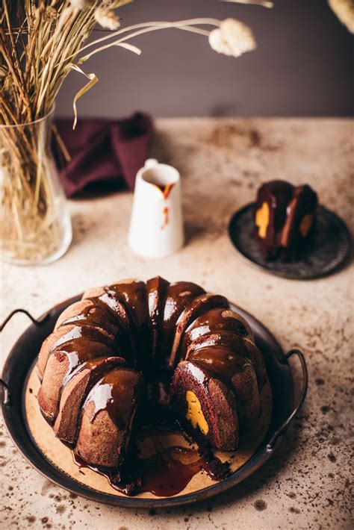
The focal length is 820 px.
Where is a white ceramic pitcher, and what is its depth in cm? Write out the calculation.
Location: (156, 211)
Opposite edges: (154, 257), (157, 160)
Span in pixels = sqrt((157 - 154)**2 + (257 - 160)**2) = 97 px
Real span ~ 12.4 cm
Depth = focal length * real span / span in pixels = 820 * 12.4 / 97 = 104.8 cm
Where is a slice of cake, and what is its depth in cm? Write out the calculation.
Location: (284, 219)
Opposite edges: (280, 258), (287, 182)
Span in pixels = sqrt((287 - 280)**2 + (258 - 182)**2) = 76 px
Real span ~ 9.8 cm
Depth = focal length * real span / span in pixels = 820 * 9.8 / 76 = 105.7 cm
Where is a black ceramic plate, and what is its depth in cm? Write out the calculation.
Location: (312, 261)
Opposite edges: (230, 237), (348, 251)
Span in pixels = sqrt((348 - 230)**2 + (251 - 237)**2) = 119 px
Real span ~ 15.9 cm
Depth = focal length * real span / span in pixels = 820 * 15.9 / 119 = 109.6 cm
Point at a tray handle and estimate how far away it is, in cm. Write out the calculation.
Location: (301, 397)
Opposite edges: (272, 450), (302, 351)
Span in pixels = sqrt((302 - 272)**2 + (450 - 351)**2) = 103 px
Real span ~ 10.5 cm
Depth = focal length * real span / span in pixels = 820 * 10.5 / 103 = 83.6 cm
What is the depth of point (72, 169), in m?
1.158
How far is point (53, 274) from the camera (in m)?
1.055
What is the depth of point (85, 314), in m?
0.874
